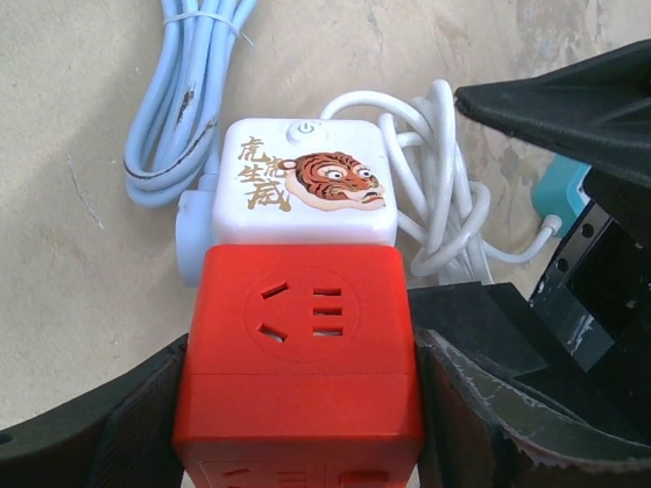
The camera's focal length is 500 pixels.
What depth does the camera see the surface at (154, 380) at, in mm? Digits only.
109
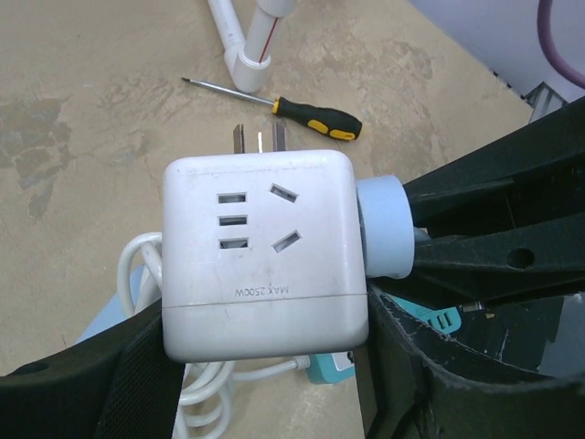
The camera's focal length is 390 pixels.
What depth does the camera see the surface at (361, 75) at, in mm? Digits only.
505
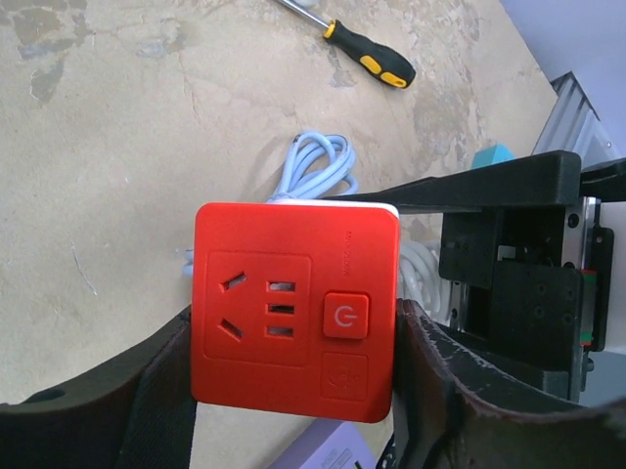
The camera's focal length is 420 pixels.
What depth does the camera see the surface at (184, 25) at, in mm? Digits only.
329
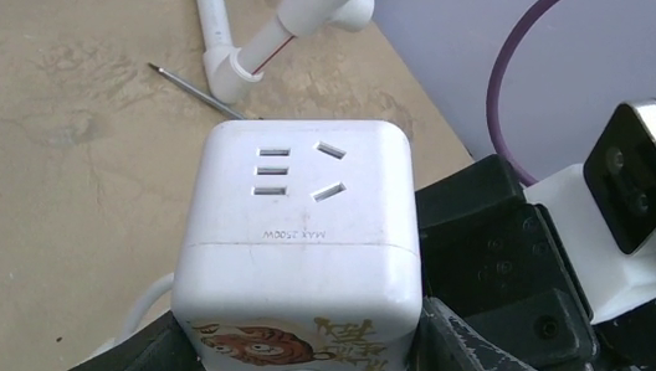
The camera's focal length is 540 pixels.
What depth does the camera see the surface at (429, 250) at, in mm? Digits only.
208
